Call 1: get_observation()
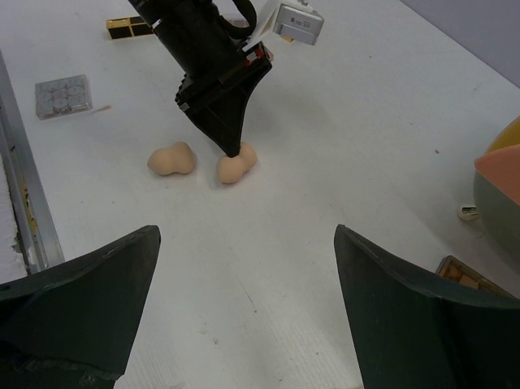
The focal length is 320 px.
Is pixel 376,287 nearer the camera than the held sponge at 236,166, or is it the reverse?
Pixel 376,287

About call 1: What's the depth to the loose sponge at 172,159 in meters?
~0.38 meters

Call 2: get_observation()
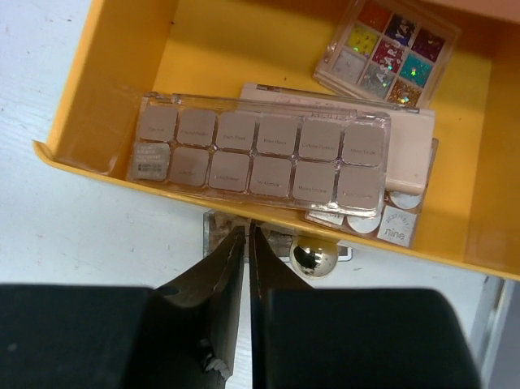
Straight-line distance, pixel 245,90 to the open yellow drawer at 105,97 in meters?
~0.07 meters

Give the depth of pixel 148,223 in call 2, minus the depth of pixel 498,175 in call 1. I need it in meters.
0.07 meters

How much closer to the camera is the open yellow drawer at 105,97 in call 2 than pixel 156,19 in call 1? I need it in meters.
0.12 meters

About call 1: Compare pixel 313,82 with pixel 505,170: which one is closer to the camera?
Pixel 505,170

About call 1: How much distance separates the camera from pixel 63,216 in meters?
~0.37 meters

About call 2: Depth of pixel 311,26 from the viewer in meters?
~0.21 meters

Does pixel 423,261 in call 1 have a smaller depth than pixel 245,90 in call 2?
No

